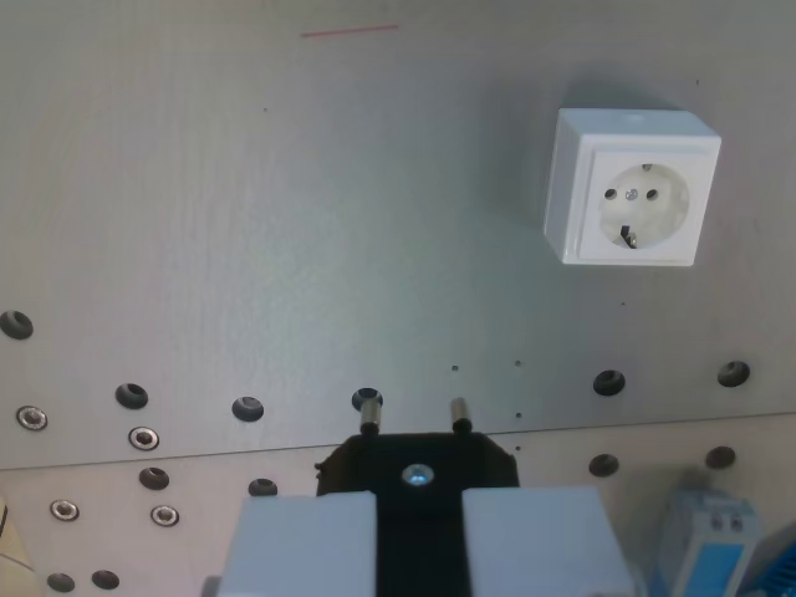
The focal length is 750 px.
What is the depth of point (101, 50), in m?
0.35
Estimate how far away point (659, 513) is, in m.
0.48
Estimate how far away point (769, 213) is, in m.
0.39
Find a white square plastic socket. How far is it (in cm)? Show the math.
Location: (631, 173)
Endpoints: (548, 185), (709, 189)
Size in the image = sqrt((709 - 548)^2 + (189 - 185)^2) = 161 px
Actual size: about 7.4 cm
Distance from the camera = focal length * actual size / size in the image = 750 * 7.4 / 161 = 34.5 cm
